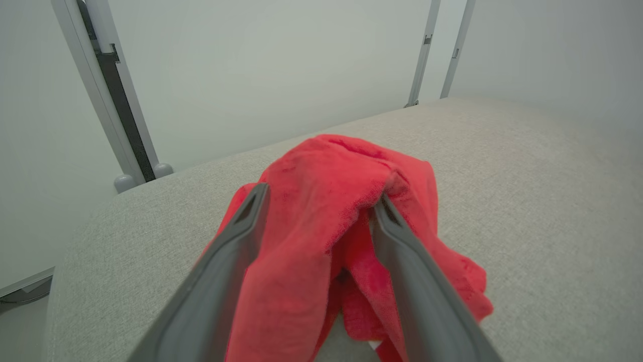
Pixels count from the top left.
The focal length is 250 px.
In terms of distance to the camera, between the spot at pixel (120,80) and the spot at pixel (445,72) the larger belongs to the spot at pixel (445,72).
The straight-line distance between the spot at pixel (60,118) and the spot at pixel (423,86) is 49.2 inches.
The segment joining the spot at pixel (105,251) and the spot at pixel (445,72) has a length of 48.7 inches.
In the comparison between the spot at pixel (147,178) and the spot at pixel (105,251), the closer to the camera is the spot at pixel (105,251).
